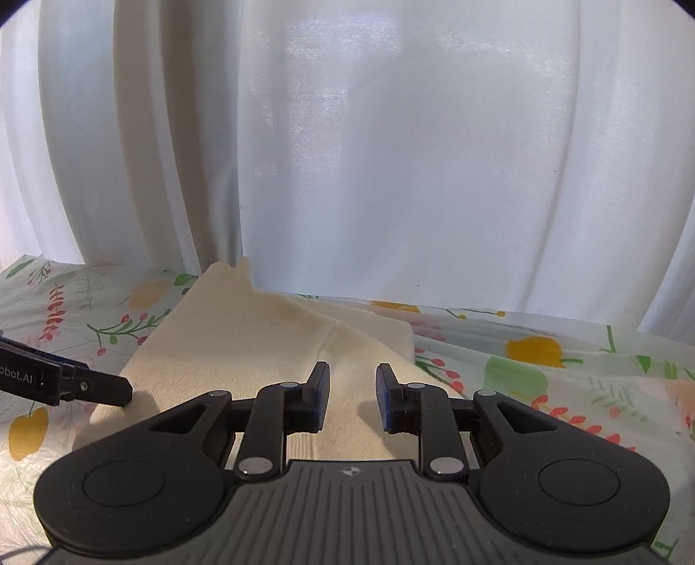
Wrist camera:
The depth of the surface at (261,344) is 22.7 centimeters.
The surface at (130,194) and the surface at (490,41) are 43.3 centimeters apart.
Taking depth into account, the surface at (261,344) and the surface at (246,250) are 17.6 centimeters apart.
